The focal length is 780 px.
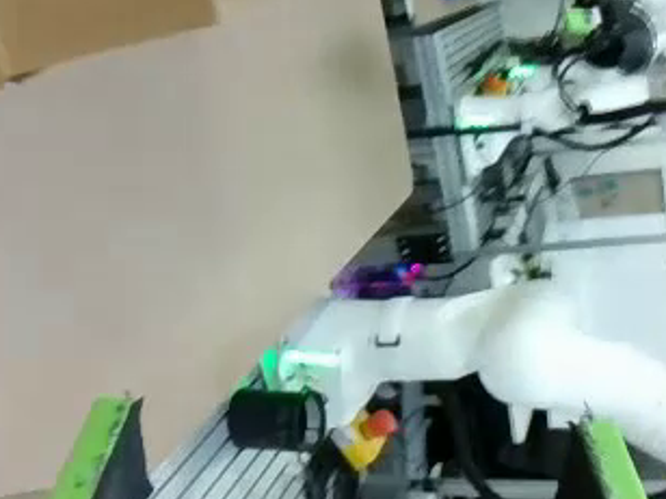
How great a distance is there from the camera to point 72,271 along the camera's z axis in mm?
534

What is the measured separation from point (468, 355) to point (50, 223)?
621 mm

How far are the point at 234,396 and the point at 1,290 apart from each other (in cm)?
52.8

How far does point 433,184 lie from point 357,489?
106.4 cm

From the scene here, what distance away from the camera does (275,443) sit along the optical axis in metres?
0.948

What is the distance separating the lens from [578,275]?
2.105m

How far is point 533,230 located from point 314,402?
162.2cm

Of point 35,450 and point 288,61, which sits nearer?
point 35,450

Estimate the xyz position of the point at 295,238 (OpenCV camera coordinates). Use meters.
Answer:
(-0.041, -0.012, 0.841)

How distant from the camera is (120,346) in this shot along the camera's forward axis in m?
0.575

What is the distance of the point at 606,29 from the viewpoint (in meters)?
0.811

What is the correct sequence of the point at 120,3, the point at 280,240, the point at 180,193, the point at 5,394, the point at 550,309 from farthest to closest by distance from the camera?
1. the point at 550,309
2. the point at 280,240
3. the point at 180,193
4. the point at 5,394
5. the point at 120,3

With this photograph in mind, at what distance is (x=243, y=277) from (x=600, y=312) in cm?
158.9

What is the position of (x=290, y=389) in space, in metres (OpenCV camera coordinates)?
(-0.057, 0.191, 1.053)

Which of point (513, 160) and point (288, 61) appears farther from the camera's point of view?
point (513, 160)

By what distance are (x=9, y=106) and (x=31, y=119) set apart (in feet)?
0.070

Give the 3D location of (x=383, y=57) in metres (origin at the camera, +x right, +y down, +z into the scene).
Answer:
(0.074, -0.279, 1.112)

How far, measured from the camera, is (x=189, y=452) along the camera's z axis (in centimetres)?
88.2

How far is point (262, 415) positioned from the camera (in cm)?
94.9

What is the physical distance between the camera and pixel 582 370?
89.0cm

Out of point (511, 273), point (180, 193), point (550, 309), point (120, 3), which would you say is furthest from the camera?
point (511, 273)

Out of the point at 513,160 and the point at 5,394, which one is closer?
the point at 5,394

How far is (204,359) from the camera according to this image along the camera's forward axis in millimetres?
674
